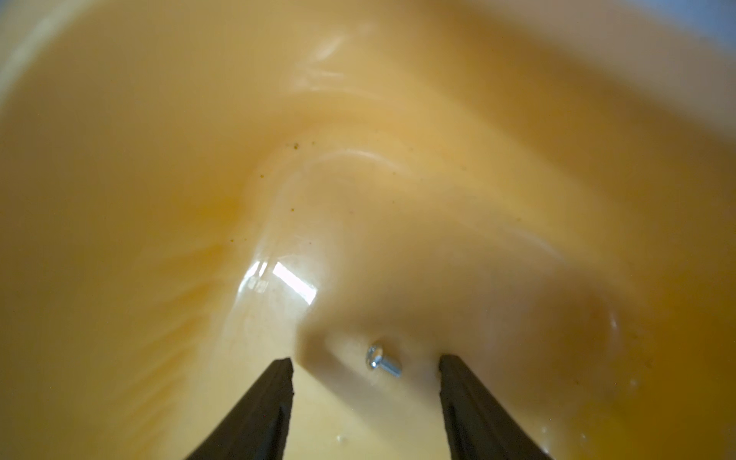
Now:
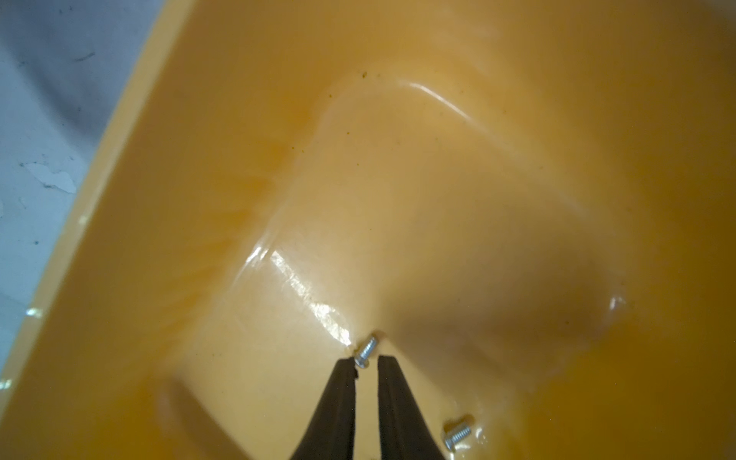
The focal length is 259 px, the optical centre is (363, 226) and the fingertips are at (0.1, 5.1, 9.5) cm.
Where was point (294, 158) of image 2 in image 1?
[236, 249]
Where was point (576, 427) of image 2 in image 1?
out of view
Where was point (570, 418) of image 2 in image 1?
out of view
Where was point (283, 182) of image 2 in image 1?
[230, 272]
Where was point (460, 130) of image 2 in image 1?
[420, 187]
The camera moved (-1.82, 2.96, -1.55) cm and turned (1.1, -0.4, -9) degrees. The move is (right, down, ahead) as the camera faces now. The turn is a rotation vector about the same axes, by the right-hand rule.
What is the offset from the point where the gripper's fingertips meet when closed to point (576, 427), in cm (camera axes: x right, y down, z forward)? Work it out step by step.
Same point in image 1: out of view, so can't triangulate
Depth ≈ 10.4 cm
Right of the camera ≈ 8.6 cm
Down from the camera ≈ 7.6 cm
From the fingertips = (right, down, depth) − fingertips = (8.6, 7.6, 10.4) − (0.1, 5.1, 9.5) = (8.5, 2.5, 0.9) cm
Between the fingers? no
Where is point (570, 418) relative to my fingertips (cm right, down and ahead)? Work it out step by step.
Same point in image 1: out of view, so can't triangulate
Depth ≈ 10.6 cm
Right of the camera ≈ 8.5 cm
Down from the camera ≈ 7.4 cm
From the fingertips = (right, down, depth) − fingertips = (8.5, 7.4, 10.6) − (0.1, 5.1, 9.5) = (8.4, 2.3, 1.1) cm
Between the fingers? no
